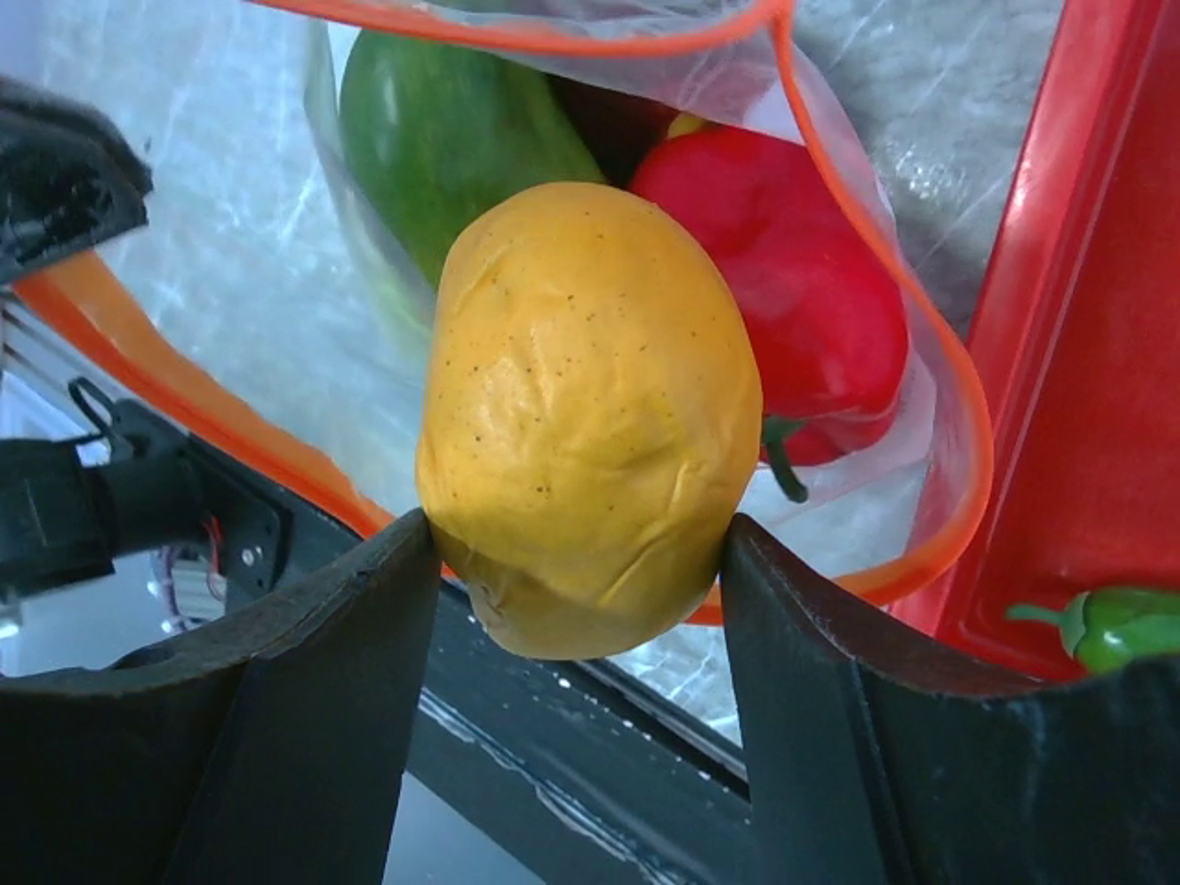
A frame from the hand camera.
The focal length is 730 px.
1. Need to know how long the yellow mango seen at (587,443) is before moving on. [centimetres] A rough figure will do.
8 cm, roughly.
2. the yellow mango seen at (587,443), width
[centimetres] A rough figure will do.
Maybe 6 cm.
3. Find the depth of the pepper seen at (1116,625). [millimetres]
Around 213 mm.
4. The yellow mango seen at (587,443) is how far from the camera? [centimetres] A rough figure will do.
Close to 11 cm.
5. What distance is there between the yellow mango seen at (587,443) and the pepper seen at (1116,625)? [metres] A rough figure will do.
That's roughly 0.19 m.
